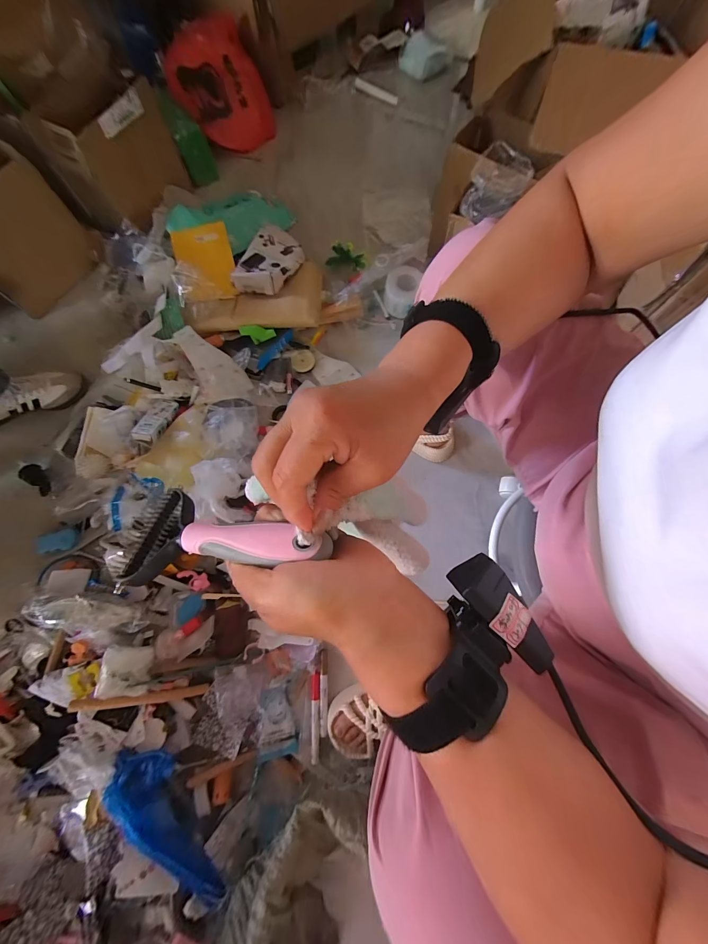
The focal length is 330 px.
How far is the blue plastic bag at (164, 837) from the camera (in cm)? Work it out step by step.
Edges: (147, 751), (210, 906)
Physical span parallel to the image plane ≈ 25.8 cm
Apparent span = √((210 - 147)² + (906 - 751)²) = 167 px
Distance = focal length × physical span / apparent span = 330 × 25.8 / 167 = 51.0 cm
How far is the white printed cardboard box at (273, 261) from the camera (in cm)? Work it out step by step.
Edges: (287, 232), (242, 293)
Physical span parallel to the image plane ≈ 19.2 cm
Apparent span = √((287 - 242)² + (293 - 232)²) = 76 px
Distance = focal length × physical span / apparent span = 330 × 19.2 / 76 = 83.4 cm
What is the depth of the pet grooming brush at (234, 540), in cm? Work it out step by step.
Edges: (115, 573), (332, 541)
Physical span parallel to the image plane ≈ 15.5 cm
Apparent span = √((332 - 115)² + (573 - 541)²) = 219 px
Distance = focal length × physical span / apparent span = 330 × 15.5 / 219 = 23.4 cm
